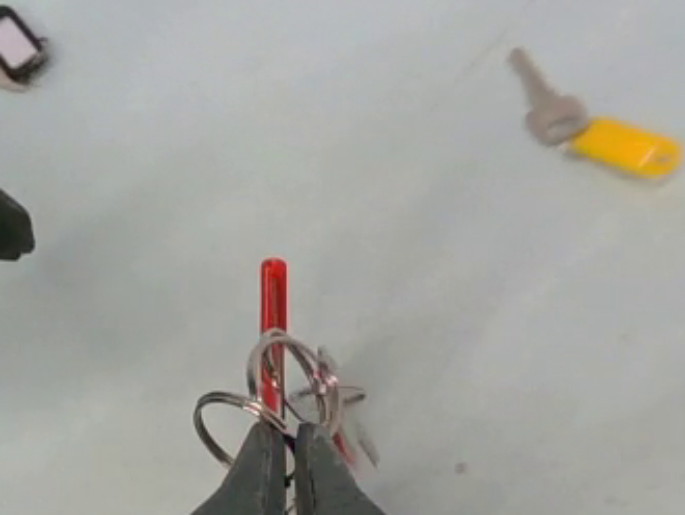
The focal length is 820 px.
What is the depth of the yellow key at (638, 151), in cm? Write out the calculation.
Real span ≈ 4.1 cm
Edges: (583, 133), (678, 164)
Apparent span = sqrt((678 - 583)^2 + (164 - 133)^2) = 100 px
Depth = focal length * real span / apparent span = 820 * 4.1 / 100 = 33.6 cm
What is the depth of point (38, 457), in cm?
31.6
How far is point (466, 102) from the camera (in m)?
0.363
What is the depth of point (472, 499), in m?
0.305
